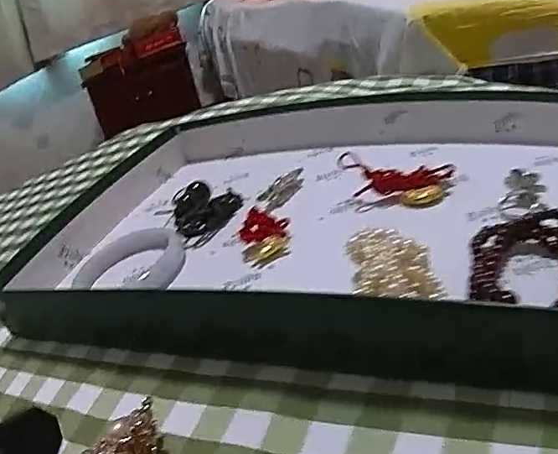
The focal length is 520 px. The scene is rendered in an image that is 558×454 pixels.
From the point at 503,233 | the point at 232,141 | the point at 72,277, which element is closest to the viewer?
the point at 503,233

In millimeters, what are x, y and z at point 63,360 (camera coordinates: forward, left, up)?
(233, 109, -58)

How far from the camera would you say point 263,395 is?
0.17 metres

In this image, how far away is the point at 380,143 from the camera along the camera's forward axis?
13.32 inches

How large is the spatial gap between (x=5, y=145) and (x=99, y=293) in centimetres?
259.9

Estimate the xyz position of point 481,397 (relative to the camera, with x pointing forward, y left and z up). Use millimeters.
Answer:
(143, -62, -51)

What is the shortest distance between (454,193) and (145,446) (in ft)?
0.63

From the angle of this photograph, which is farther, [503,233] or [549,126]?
[549,126]

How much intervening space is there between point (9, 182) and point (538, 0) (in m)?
2.57

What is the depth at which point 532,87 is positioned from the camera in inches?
21.45

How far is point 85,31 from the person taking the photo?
2187 mm

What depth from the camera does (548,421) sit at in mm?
127

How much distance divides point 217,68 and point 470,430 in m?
2.16

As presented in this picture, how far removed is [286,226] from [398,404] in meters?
0.13

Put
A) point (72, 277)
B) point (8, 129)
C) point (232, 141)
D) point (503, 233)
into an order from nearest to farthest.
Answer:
point (503, 233)
point (72, 277)
point (232, 141)
point (8, 129)

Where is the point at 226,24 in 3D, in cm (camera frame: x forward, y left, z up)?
(175.7, 21.6, 73.4)

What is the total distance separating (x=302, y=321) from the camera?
161 millimetres

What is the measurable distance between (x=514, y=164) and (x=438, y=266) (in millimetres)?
107

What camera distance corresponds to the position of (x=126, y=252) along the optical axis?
30.0cm

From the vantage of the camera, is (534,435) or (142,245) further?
(142,245)

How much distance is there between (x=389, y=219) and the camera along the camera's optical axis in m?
0.25

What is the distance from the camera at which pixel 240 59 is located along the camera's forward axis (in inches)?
61.51

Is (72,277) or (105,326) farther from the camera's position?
(72,277)
